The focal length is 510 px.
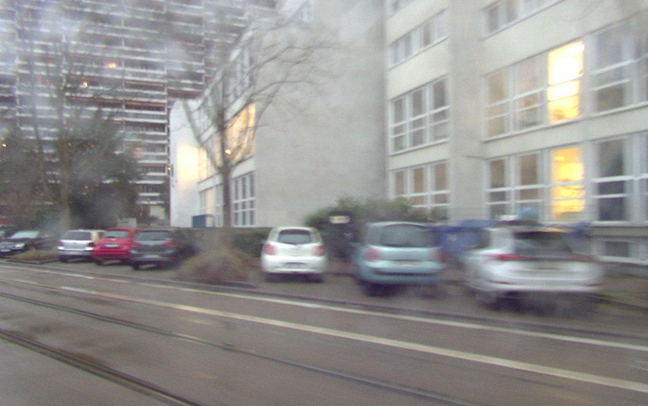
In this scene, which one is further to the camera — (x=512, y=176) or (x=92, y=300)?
(x=512, y=176)

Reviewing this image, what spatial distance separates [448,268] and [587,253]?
2760 millimetres

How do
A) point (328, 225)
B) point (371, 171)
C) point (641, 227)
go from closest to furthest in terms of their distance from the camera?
1. point (641, 227)
2. point (328, 225)
3. point (371, 171)

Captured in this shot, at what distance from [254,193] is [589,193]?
15471mm

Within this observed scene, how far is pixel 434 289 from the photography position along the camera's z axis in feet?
33.6

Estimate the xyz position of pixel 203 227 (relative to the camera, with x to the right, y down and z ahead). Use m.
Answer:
(-7.42, 1.49, 31.39)

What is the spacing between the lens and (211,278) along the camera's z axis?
13282 mm

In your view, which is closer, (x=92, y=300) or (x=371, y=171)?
(x=92, y=300)

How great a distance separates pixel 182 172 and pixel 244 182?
13190 mm

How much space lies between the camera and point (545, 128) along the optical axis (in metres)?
19.8

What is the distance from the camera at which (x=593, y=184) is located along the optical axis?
17.9 m

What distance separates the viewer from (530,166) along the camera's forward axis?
79.5 ft

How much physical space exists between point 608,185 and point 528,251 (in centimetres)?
1120

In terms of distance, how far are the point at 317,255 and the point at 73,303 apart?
6082 mm

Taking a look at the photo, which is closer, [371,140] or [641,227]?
[641,227]

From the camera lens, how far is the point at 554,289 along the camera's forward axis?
8019 mm

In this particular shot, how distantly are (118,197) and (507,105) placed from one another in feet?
78.2

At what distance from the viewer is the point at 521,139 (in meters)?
20.9

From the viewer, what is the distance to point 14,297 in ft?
36.3

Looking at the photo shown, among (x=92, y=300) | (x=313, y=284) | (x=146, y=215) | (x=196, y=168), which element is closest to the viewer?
(x=92, y=300)

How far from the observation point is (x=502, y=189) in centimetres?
2201

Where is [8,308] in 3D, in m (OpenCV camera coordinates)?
(-5.98, 1.94, 9.60)

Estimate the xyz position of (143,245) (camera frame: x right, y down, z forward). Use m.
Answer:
(-6.26, 1.42, 17.57)
